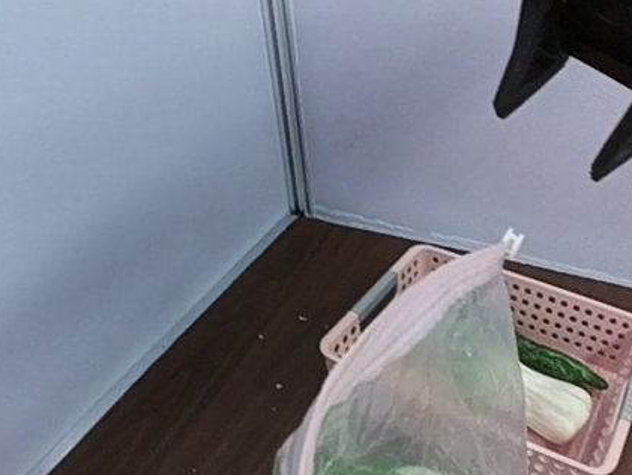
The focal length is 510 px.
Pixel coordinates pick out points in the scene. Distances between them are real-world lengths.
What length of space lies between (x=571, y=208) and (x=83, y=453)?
2.329 ft

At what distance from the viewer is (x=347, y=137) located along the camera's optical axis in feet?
2.603

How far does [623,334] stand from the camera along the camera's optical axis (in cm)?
47.2

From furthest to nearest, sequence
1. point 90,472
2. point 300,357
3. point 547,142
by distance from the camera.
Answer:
1. point 547,142
2. point 300,357
3. point 90,472

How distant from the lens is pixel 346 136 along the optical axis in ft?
2.603

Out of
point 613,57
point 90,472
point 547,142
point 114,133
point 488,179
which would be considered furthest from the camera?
point 488,179

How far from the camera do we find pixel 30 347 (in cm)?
45.9

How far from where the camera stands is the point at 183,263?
663 mm

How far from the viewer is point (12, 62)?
1.288 feet

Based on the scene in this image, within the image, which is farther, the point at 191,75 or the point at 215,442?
the point at 191,75

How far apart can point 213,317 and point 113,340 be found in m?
0.141

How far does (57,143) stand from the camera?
458mm

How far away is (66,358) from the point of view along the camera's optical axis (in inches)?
19.86

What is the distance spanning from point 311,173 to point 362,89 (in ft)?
0.603

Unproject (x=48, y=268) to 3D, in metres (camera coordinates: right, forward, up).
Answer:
(-0.275, 0.471, -0.030)

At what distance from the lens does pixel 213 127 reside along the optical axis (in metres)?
0.669

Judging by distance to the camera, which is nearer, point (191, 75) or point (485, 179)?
point (191, 75)

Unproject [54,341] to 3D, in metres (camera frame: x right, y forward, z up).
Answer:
(-0.281, 0.487, -0.112)

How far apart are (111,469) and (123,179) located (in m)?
0.321

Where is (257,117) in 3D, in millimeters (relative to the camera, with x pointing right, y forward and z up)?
(-89, 755, 183)

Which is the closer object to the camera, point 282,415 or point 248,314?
point 282,415

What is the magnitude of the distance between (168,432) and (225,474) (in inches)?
3.46

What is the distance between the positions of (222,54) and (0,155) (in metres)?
0.353
